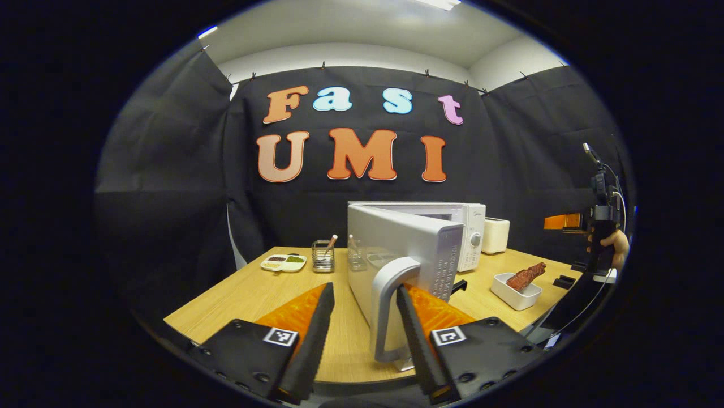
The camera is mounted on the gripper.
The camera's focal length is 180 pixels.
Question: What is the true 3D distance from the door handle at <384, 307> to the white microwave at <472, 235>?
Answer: ~49.3 cm

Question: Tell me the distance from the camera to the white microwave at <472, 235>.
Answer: ~48.2 cm

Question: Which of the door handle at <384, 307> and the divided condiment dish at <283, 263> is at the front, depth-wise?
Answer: the door handle

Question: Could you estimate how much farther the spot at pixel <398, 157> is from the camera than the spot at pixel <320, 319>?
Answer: ~85.9 cm

